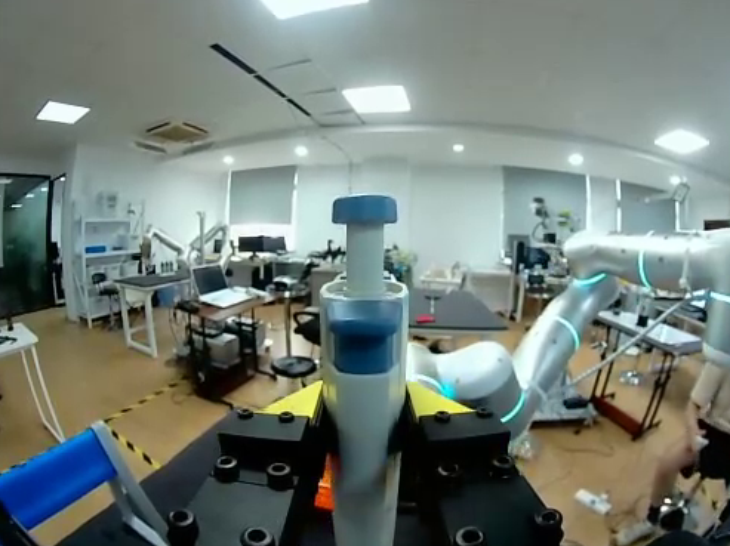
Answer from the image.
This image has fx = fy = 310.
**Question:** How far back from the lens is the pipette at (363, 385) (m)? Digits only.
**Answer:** 0.08

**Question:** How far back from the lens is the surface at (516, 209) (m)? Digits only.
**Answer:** 4.83

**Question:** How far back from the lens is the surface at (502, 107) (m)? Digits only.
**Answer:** 2.69

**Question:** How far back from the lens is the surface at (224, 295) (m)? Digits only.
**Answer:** 2.21

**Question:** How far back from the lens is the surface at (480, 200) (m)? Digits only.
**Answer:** 4.93

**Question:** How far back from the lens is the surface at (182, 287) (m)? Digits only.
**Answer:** 4.68

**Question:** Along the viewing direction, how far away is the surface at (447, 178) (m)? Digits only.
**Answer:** 5.00

